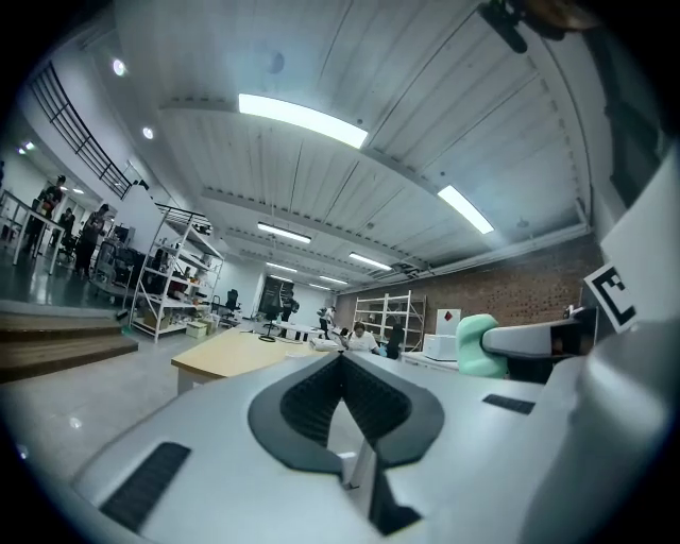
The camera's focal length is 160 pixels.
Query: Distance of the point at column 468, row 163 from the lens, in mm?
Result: It's about 1388mm away.
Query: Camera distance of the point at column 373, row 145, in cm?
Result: About 156.5cm from the camera.
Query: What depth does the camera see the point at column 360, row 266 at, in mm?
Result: 5490mm, roughly.
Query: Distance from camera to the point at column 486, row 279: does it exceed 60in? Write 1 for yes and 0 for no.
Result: 1
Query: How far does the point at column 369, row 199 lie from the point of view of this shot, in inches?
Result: Roughly 98.2in.
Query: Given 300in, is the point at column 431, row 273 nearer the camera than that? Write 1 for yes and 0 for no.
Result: 1
